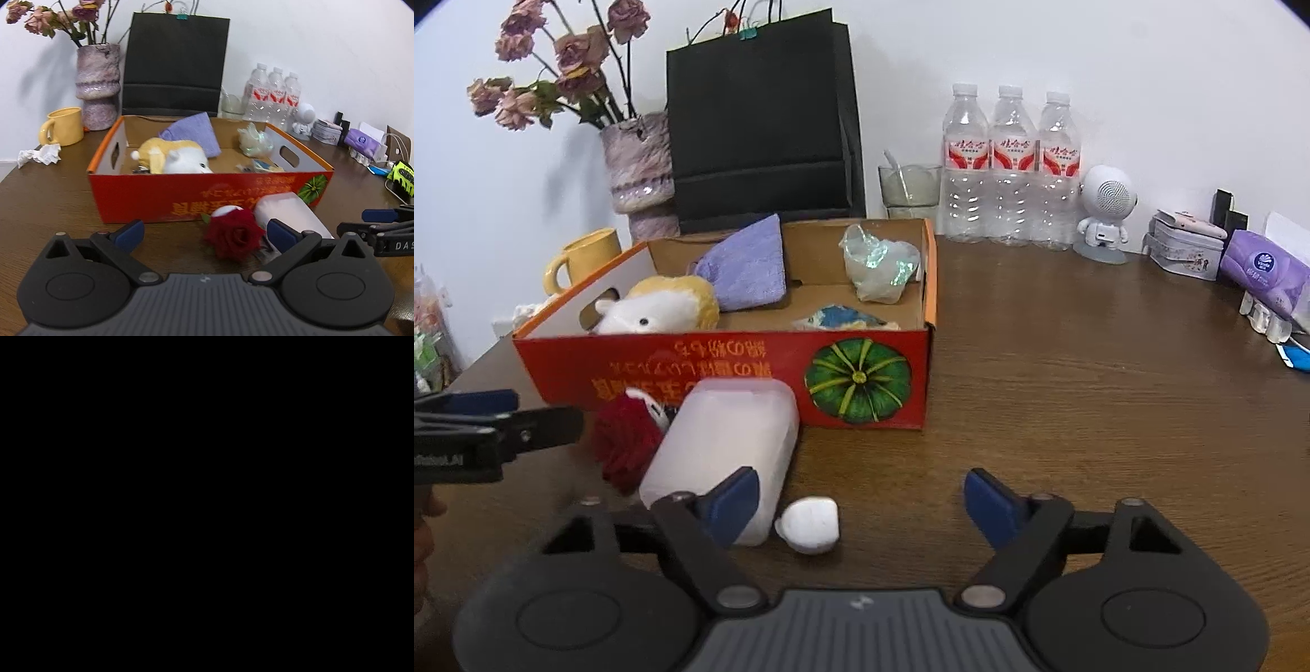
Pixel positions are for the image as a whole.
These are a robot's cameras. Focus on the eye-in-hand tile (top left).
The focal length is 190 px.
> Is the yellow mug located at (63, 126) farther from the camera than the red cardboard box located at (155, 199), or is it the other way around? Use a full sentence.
Comparing the yellow mug located at (63, 126) with the red cardboard box located at (155, 199), the object at greater depth is the yellow mug.
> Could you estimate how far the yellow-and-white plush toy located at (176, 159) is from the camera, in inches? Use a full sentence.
The yellow-and-white plush toy located at (176, 159) lies at roughly 9 inches from the camera.
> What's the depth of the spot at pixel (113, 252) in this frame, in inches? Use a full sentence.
The camera is separated from the spot at pixel (113, 252) by 3 inches.
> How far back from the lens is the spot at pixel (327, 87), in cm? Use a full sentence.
The distance from the camera to the spot at pixel (327, 87) is 62 centimeters.
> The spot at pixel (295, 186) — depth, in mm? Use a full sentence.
The estimated depth of the spot at pixel (295, 186) from the camera is 241 millimeters.
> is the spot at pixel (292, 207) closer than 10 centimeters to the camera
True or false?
False.
